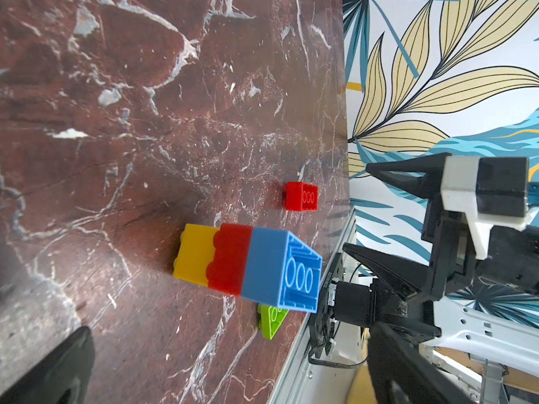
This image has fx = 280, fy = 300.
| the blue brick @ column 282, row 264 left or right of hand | right |
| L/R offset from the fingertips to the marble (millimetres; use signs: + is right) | -54 |
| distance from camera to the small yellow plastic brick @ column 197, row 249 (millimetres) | 166 |
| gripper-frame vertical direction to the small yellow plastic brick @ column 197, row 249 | down |
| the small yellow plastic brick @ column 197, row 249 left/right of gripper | left |
